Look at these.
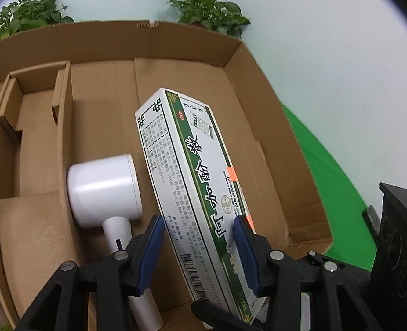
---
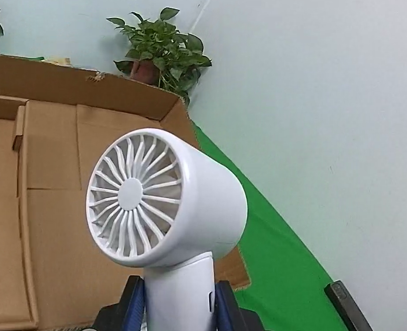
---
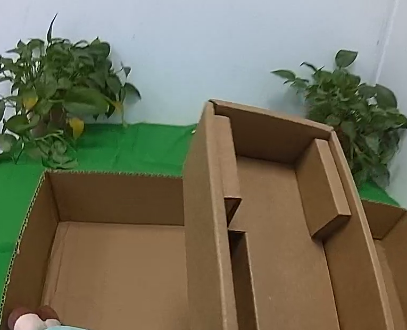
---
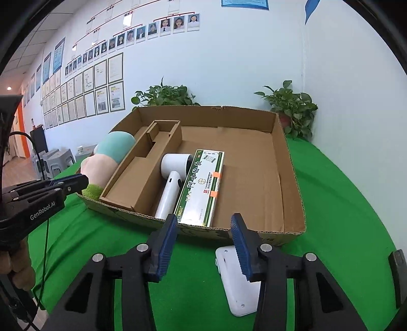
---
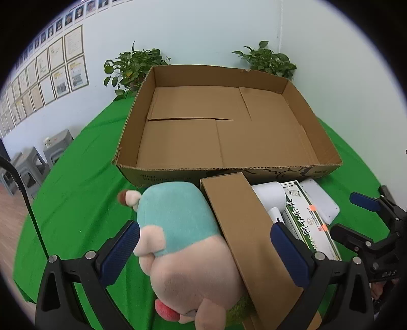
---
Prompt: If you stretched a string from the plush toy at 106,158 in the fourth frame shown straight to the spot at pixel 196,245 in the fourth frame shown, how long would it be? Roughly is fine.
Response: 0.25 metres

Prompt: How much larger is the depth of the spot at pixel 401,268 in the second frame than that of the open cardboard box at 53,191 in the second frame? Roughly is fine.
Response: 0.17 metres

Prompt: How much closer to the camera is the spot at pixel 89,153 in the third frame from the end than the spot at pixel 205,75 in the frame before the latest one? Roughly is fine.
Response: 0.23 metres

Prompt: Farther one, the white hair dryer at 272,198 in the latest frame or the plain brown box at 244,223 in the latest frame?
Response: the white hair dryer

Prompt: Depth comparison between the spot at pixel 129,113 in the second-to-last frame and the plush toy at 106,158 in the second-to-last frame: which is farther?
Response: the spot at pixel 129,113 in the second-to-last frame

